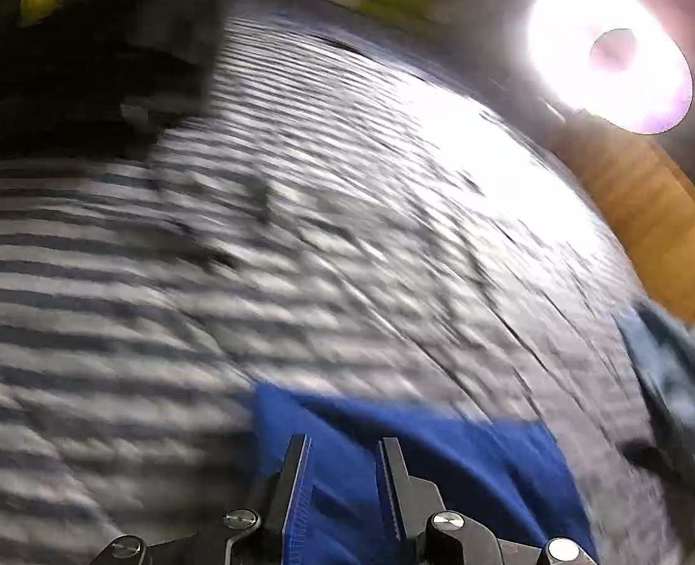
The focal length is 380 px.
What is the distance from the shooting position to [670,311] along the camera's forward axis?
62.8cm

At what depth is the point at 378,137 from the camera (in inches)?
16.47

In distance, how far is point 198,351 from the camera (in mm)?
185

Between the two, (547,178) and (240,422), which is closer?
(240,422)

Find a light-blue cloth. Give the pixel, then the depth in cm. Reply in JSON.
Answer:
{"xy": [674, 357], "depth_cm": 42.0}

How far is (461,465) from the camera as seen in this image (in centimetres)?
19.2

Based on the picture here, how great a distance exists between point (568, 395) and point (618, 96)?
2.205ft

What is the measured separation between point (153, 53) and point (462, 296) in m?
0.295

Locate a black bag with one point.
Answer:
(52, 78)

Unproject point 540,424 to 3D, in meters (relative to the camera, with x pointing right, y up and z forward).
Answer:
(0.156, -0.108, 0.262)

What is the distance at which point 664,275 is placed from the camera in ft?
2.148

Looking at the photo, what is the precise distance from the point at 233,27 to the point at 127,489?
632mm

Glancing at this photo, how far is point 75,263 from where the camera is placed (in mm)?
180

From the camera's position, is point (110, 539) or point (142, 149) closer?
point (110, 539)

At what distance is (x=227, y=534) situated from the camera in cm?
6.4

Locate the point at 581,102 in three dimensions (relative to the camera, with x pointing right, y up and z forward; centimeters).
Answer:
(48.0, 40.0, 62.9)

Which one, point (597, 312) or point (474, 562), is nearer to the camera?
point (474, 562)

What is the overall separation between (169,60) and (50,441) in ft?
0.748

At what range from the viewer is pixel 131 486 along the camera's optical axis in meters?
0.131
